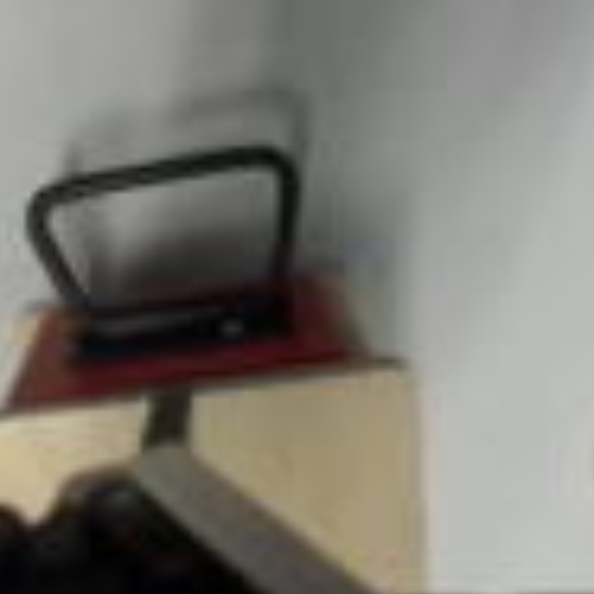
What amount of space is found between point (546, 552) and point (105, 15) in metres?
0.353

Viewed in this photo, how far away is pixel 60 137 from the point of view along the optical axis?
32.2 cm

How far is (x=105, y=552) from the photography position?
10.2 cm

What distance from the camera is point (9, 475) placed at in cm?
25.9

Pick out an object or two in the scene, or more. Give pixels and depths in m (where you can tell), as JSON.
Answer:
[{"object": "drawer", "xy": [201, 437]}, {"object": "dark loop handle", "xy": [169, 245], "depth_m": 0.344}]

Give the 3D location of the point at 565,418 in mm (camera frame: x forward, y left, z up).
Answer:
(404, -136, -62)

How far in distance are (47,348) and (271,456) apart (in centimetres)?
11.2

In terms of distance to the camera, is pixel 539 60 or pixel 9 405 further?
pixel 539 60

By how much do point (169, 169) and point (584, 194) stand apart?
7.60 inches

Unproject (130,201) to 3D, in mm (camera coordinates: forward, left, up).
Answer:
(335, 73, 42)

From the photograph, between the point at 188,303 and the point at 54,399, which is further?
the point at 188,303

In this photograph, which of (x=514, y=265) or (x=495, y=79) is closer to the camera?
(x=495, y=79)

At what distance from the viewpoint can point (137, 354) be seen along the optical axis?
0.951ft

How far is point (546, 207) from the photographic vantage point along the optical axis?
36.5 cm

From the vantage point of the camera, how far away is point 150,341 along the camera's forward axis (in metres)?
0.294

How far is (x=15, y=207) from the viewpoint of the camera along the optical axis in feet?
1.080

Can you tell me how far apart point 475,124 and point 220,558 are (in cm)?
29.3

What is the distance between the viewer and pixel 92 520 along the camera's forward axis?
103 millimetres
